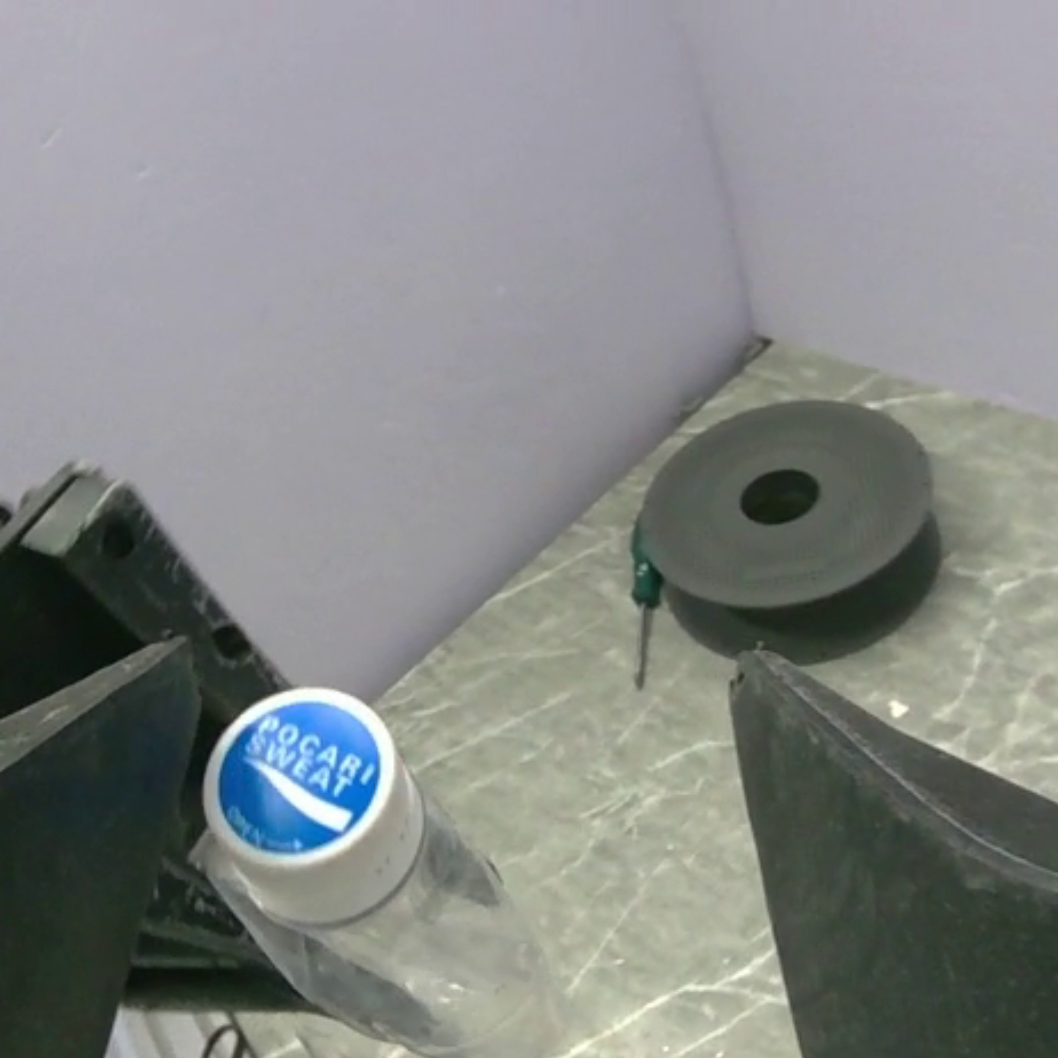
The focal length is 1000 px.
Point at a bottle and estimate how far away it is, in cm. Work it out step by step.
Position in the image: (367, 898)
Edges: (272, 959), (465, 845)
Apparent size = √((465 - 272)² + (959 - 845)²) = 224 px
True size ≈ 3.7 cm
Distance = focal length · true size / apparent size = 1000 · 3.7 / 224 = 16.5 cm
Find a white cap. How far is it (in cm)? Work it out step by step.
Position in the image: (312, 802)
Edges: (258, 703), (367, 910)
Apparent size = √((367 - 258)² + (910 - 703)²) = 234 px
True size ≈ 3.6 cm
Distance = focal length · true size / apparent size = 1000 · 3.6 / 234 = 15.4 cm
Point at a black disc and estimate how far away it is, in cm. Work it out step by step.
Position in the image: (791, 543)
Edges: (649, 555), (930, 513)
Apparent size = √((930 - 649)² + (555 - 513)²) = 284 px
True size ≈ 18.3 cm
Distance = focal length · true size / apparent size = 1000 · 18.3 / 284 = 64.4 cm
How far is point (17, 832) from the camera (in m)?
0.097
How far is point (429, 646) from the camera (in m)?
0.842
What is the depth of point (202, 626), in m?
0.209
